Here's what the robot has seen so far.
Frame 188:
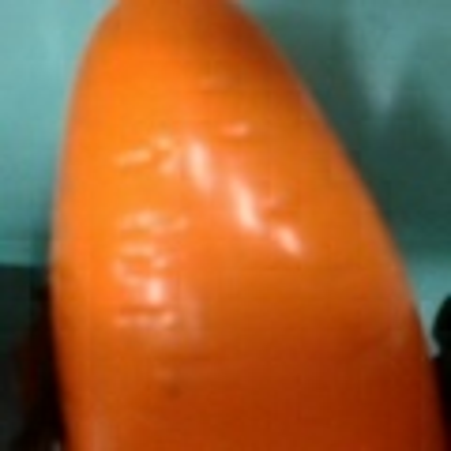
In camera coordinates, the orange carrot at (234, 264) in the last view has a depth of 0.055m.
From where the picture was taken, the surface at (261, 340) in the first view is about 0.056m away.
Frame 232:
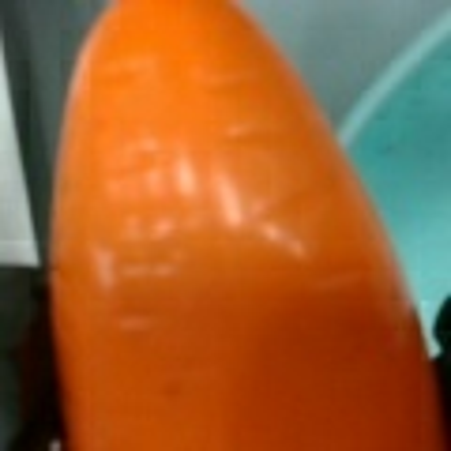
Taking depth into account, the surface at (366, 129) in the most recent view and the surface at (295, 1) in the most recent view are 0.037m apart.
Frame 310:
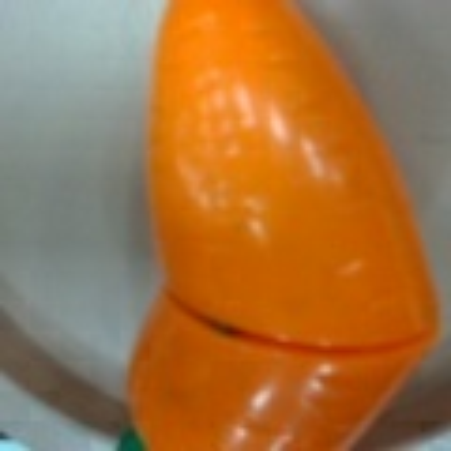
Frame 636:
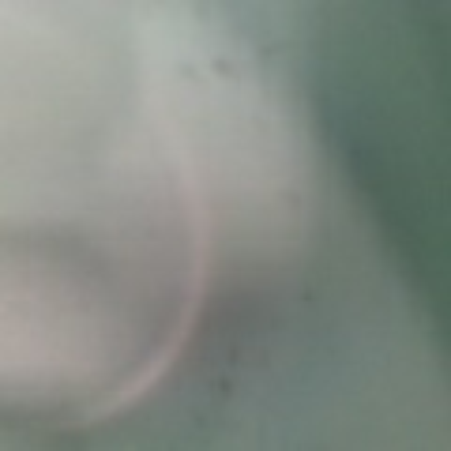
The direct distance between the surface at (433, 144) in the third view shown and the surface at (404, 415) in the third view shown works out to 0.047m.
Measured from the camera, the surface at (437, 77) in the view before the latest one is 0.086m away.
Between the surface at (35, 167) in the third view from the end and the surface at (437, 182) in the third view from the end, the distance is 0.096m.
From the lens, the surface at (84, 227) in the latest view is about 0.076m away.
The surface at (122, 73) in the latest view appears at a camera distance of 0.071m.
